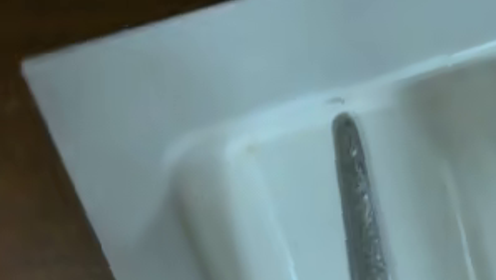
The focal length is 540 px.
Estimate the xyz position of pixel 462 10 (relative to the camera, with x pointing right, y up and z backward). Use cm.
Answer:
(3.9, 2.4, -9.6)

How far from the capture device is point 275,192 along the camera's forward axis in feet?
0.502

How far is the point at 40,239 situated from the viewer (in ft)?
0.532

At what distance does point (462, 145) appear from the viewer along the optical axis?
147 mm

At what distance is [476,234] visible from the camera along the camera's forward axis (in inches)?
5.93

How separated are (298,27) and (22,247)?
4.29 inches

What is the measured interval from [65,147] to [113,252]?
21 mm

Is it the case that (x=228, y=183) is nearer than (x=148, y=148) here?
No

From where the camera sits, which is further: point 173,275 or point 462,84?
point 462,84

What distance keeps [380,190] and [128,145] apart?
0.076 m

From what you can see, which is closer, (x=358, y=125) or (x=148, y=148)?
(x=148, y=148)

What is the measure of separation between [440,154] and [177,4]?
81mm

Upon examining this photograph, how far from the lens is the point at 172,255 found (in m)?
0.108

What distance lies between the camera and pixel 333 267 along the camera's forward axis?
0.509ft

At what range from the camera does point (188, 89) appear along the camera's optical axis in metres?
0.102

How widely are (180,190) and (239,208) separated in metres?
0.050

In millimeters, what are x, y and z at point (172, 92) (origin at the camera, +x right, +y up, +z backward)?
(-13, 8, -102)

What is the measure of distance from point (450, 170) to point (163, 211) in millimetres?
85

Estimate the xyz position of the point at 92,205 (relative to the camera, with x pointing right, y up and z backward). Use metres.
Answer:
(-0.028, -0.013, -0.107)

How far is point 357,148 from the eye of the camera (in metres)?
0.149

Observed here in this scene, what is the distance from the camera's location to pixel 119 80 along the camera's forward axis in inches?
4.03
